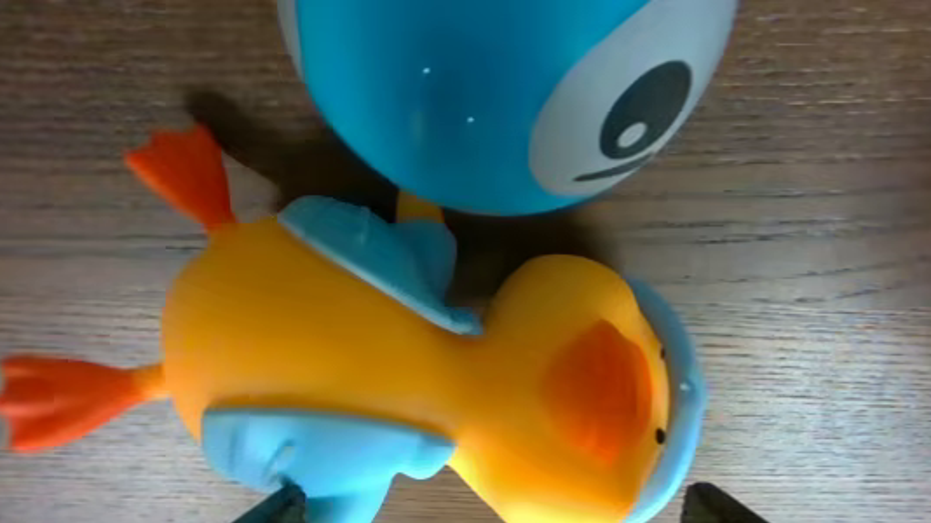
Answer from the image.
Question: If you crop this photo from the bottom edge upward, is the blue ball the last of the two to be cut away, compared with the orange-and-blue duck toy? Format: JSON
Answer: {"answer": "yes"}

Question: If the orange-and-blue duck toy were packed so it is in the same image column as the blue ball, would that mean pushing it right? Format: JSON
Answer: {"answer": "yes"}

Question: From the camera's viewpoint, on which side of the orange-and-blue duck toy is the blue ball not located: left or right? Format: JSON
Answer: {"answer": "left"}

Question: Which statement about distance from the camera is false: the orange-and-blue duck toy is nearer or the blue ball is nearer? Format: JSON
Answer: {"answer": "the orange-and-blue duck toy is nearer"}

